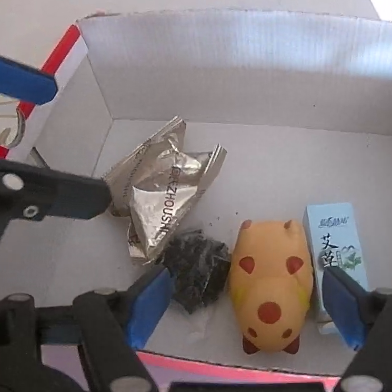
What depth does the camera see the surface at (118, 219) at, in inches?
about 11.7 inches
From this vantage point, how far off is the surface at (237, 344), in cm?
about 23.4 centimetres
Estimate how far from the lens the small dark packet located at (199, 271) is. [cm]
about 23.6 centimetres
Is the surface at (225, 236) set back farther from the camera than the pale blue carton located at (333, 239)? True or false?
true
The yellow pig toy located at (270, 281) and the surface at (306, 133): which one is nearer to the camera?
the yellow pig toy located at (270, 281)
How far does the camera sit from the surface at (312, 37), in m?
about 0.242 metres
